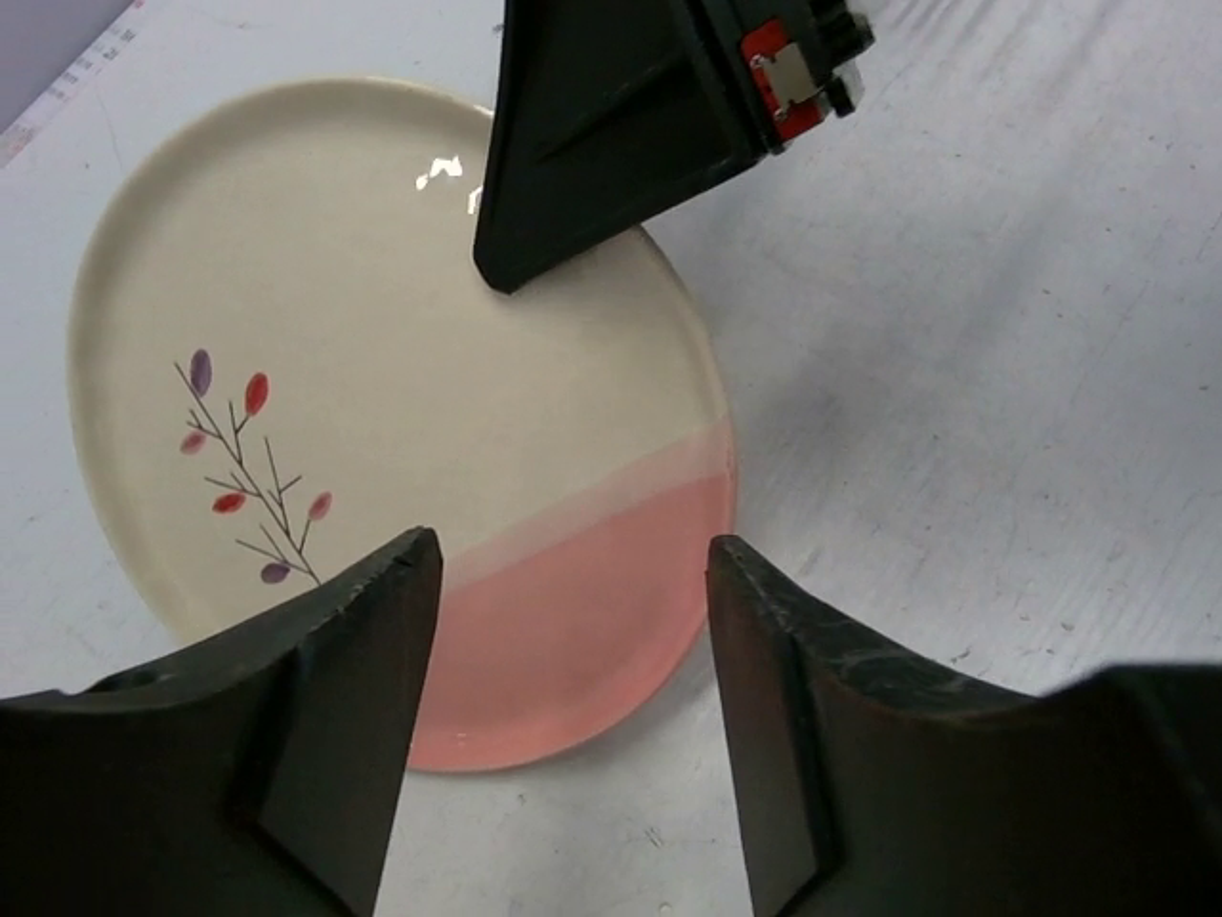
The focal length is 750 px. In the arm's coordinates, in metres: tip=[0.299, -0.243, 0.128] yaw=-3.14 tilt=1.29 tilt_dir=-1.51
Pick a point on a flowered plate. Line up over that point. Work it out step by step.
Flowered plate: at (302, 383)
Going straight down, the gripper lands at: (624, 616)
Offset right in the picture ≈ -0.094 m
Offset up in the picture ≈ 0.068 m
Picture right, in the arm's axes = (cos(yaw), sin(yaw)) = (cos(-3.14), sin(-3.14)) = (-1.000, -0.002)
Picture up, in the arm's axes = (-sin(yaw), cos(yaw)) = (0.002, -1.000)
Move = offset right · picture right + offset up · picture up = -0.094 · (-1.000, -0.002) + 0.068 · (0.002, -1.000) = (0.094, -0.068) m
Goal = tip + move = (0.299, -0.243) + (0.094, -0.068) = (0.393, -0.311) m
Length of the move = √(0.094² + (-0.068)²) = 0.116 m
Lined up before moving (within 0.02 m)? 0.116 ≥ 0.02, so no
